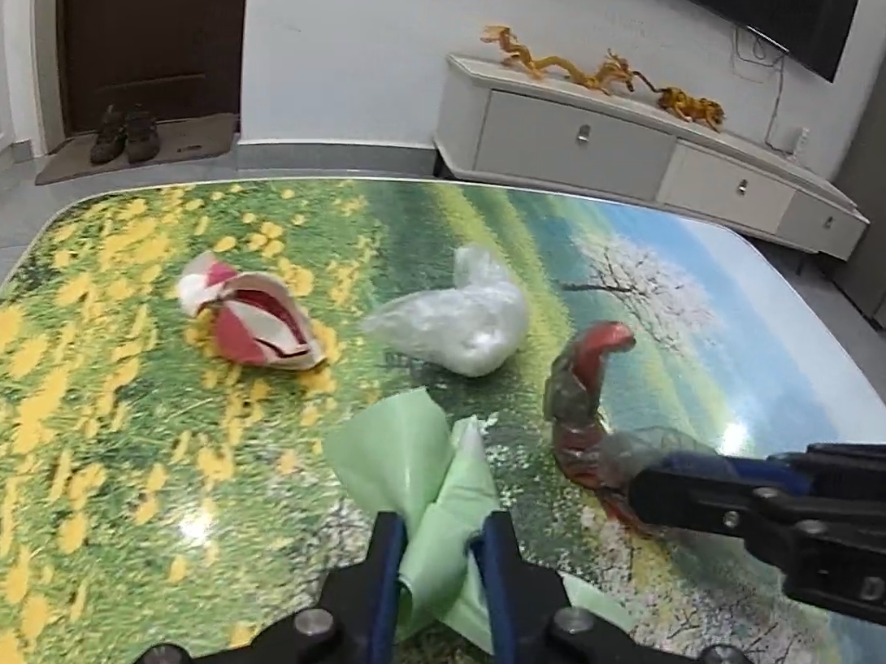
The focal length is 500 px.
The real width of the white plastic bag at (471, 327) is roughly 4 cm.
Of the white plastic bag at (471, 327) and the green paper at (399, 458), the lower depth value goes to the green paper.
